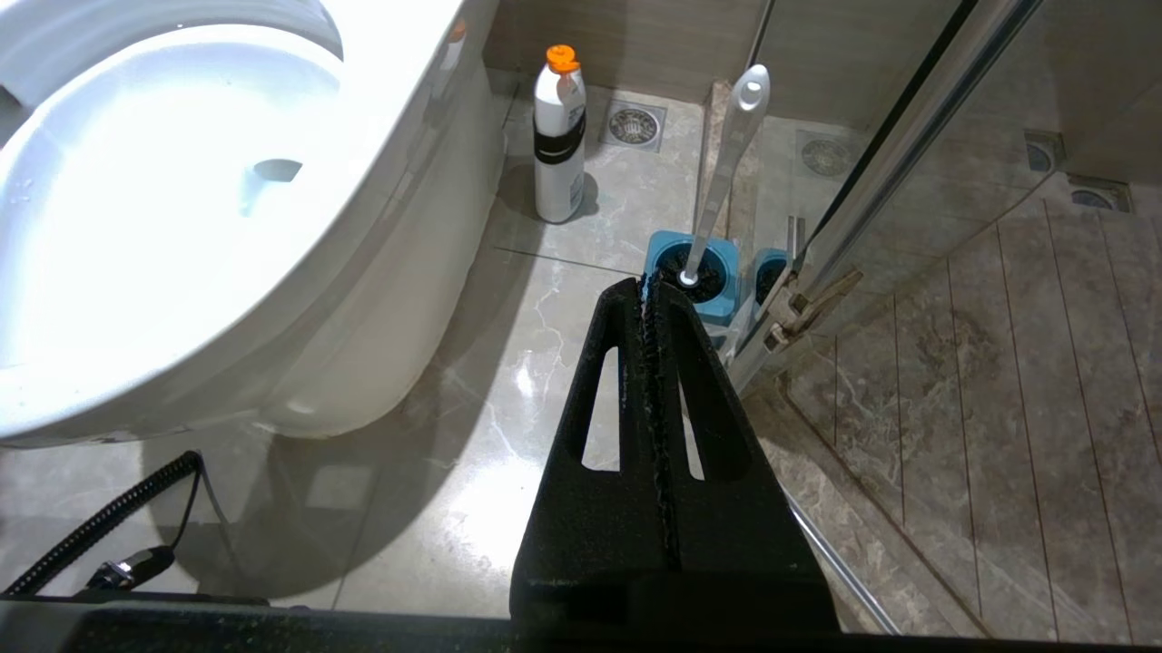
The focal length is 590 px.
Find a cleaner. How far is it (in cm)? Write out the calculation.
Location: (557, 136)
Endpoints: (533, 134), (585, 134)
Apparent span = 585 - 533 = 52 px
True span ≈ 6.4 cm
Depth = focal length * true span / apparent span = 590 * 6.4 / 52 = 72.6 cm
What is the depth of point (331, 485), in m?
0.68
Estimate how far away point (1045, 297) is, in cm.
80.3
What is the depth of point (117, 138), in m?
0.52
